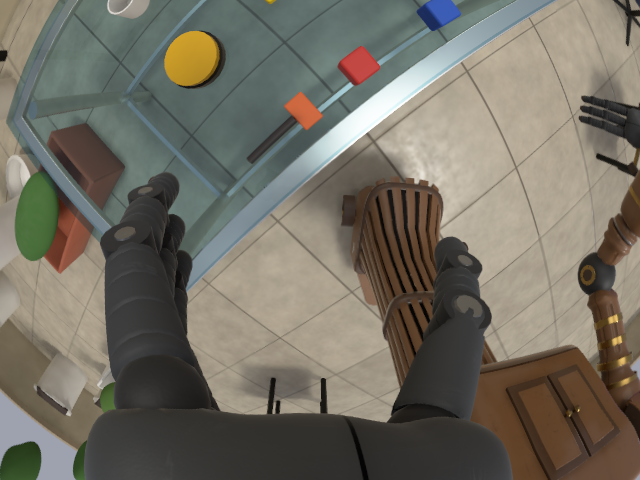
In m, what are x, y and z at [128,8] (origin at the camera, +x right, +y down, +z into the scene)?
(-0.338, -0.409, 0.271)

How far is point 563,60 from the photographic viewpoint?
88.0cm

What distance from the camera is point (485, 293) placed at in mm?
1621

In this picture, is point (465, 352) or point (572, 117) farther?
point (572, 117)

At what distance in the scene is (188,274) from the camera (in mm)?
134

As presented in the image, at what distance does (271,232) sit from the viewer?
137.2 cm

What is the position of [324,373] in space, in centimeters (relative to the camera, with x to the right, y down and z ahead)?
(3.5, 103.4, 194.8)

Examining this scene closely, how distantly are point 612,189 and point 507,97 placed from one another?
1414 millimetres

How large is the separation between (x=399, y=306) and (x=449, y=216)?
2.682ft

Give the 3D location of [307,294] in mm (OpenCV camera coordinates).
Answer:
(-72, 316, 1564)

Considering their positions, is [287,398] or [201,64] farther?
[287,398]

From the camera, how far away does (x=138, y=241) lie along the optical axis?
65mm

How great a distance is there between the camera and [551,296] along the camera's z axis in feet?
5.577

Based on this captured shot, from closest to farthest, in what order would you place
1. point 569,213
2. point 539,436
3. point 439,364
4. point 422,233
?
point 439,364 < point 539,436 < point 422,233 < point 569,213

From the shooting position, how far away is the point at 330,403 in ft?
7.198

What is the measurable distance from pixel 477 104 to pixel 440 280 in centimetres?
137.2

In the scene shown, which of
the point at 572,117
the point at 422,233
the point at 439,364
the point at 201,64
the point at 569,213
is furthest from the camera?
the point at 569,213

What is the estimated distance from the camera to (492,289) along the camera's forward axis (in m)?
1.608

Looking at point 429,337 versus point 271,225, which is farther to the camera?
point 271,225

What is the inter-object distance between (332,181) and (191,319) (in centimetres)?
130.0

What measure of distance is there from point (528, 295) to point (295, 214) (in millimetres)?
1858

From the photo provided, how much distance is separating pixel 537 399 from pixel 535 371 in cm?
6.5

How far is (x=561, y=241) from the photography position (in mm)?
1447
